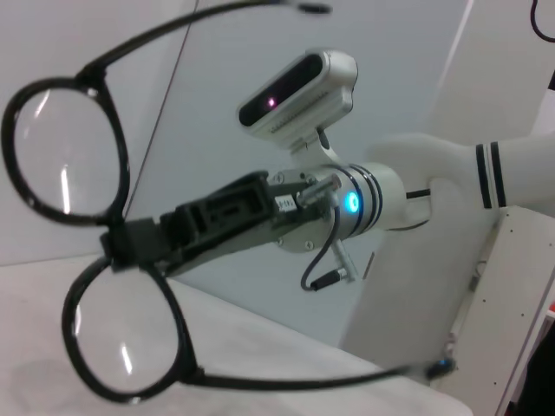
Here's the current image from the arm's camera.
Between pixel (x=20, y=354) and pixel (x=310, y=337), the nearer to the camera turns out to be pixel (x=20, y=354).
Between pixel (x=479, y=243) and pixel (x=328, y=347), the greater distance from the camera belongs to pixel (x=479, y=243).
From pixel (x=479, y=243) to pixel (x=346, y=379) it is 1216 mm.
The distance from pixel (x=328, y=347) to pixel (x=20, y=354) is 443 mm.
